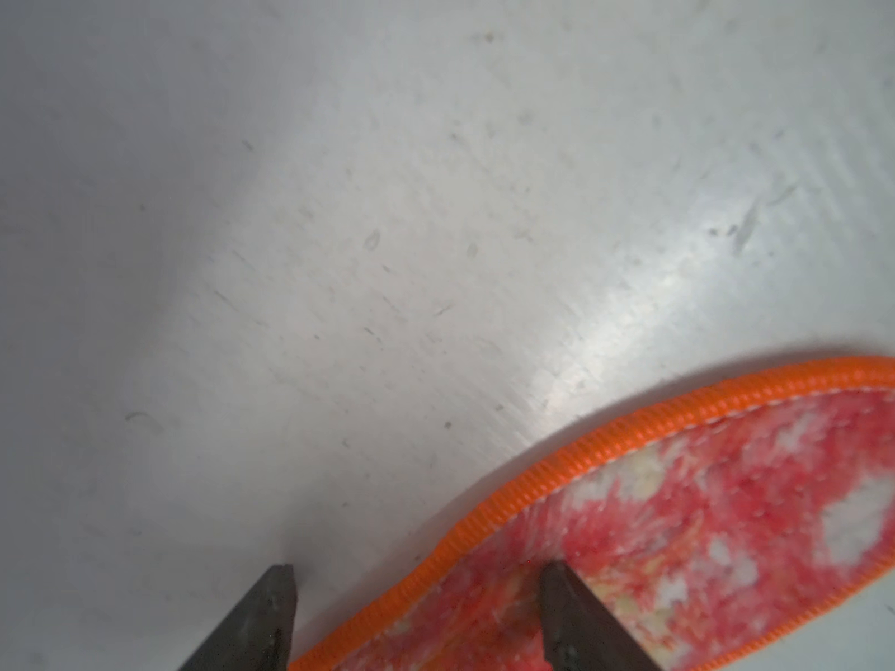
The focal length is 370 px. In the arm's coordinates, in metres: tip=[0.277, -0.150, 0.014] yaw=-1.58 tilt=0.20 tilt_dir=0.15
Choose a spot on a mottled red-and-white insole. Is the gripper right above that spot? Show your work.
Mottled red-and-white insole: at (700, 524)
Spot straight below the gripper: (393, 559)
Error right in the image ≈ 0.075 m
Error up in the image ≈ 0.012 m
Image right, in the arm's axes = (cos(yaw), sin(yaw)) = (cos(-1.58), sin(-1.58)) = (-0.009, -1.000)
Image up, in the arm's axes = (-sin(yaw), cos(yaw)) = (1.000, -0.009)
Move = error right · image right + error up · image up = 0.075 · (-0.009, -1.000) + 0.012 · (1.000, -0.009) = (0.011, -0.075) m
Target = tip + move = (0.277, -0.150) + (0.011, -0.075) = (0.288, -0.225) m
Length of the move = √(0.011² + (-0.075)²) = 0.076 m
Lined up (within 0.02 m)? 0.076 ≥ 0.02, so no
